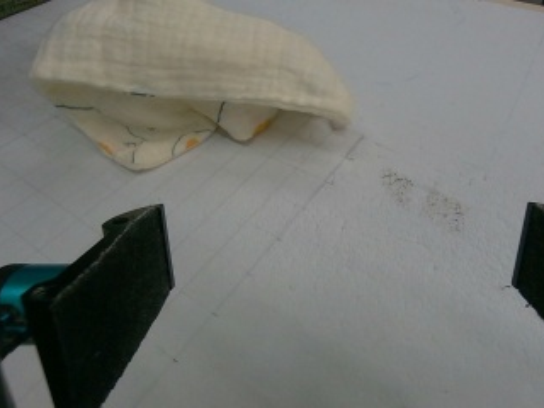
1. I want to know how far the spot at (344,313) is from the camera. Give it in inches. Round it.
6 in
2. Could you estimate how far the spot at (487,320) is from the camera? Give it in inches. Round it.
6 in
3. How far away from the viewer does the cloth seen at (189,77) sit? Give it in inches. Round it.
8 in
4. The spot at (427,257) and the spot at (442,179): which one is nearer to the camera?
the spot at (427,257)
